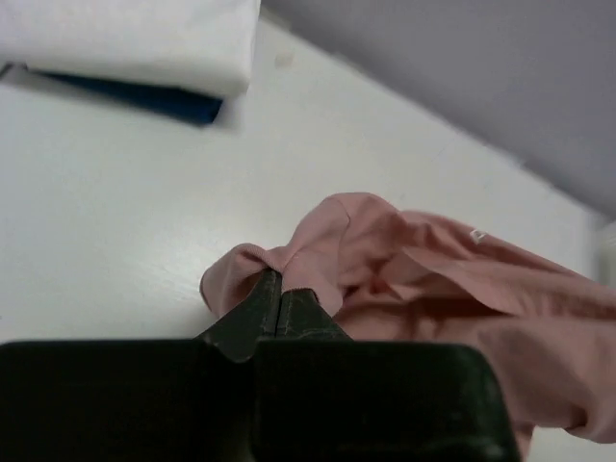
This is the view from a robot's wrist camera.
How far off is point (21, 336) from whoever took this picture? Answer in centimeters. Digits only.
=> 35.8
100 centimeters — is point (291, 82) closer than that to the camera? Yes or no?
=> yes
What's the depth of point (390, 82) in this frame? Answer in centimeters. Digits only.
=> 61.6
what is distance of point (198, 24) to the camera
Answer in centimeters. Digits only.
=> 40.7
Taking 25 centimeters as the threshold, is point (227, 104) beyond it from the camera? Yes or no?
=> yes
